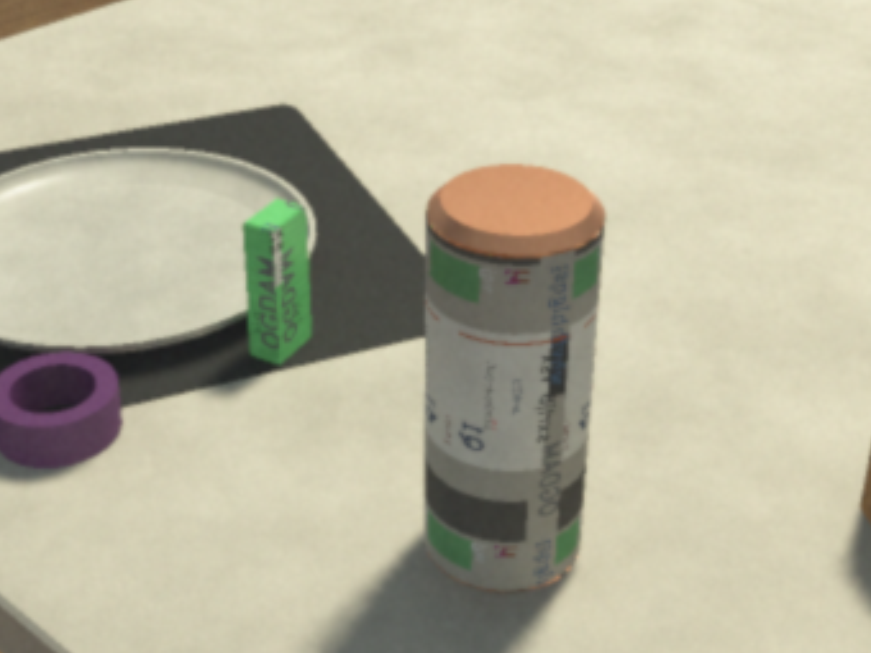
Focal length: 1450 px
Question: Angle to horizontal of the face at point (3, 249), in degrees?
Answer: 0°

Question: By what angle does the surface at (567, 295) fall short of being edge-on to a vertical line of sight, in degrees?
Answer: 0°

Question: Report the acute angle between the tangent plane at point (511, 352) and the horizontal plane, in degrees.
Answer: 90°

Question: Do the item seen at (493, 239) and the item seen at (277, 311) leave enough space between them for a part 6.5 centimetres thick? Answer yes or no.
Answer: yes

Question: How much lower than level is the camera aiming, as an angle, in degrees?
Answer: 33°

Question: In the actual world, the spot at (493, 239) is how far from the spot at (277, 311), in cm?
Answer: 18.4 centimetres

